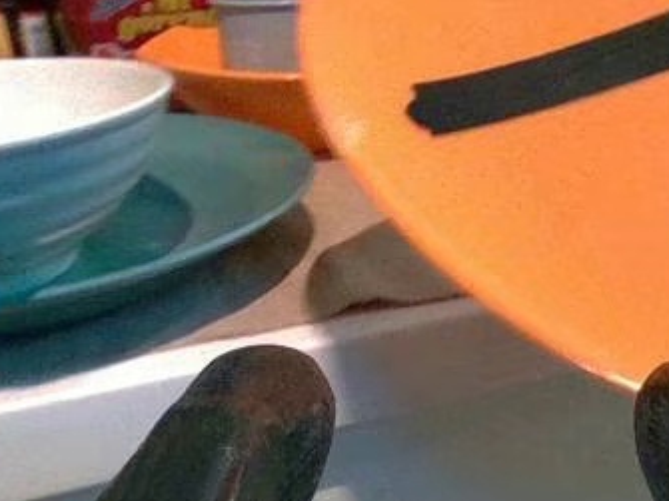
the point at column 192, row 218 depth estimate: 35.1 cm
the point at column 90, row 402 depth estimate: 24.5 cm
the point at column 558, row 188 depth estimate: 18.7 cm
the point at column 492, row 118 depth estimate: 20.1 cm
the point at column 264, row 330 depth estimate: 27.3 cm
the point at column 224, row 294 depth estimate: 29.8 cm
